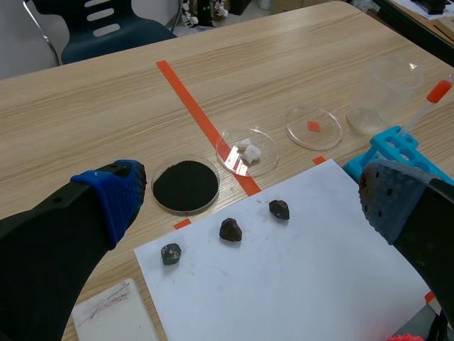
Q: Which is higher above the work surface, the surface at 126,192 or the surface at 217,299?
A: The surface at 126,192
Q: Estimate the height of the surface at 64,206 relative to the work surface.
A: Approximately 9.7 inches
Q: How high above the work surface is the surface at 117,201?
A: Approximately 9.0 inches
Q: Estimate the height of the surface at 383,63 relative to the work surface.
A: Approximately 3.1 inches
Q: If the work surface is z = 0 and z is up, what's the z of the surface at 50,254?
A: Approximately 9.6 inches
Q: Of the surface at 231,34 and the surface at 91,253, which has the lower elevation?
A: The surface at 231,34
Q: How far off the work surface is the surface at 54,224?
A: Approximately 9.7 inches
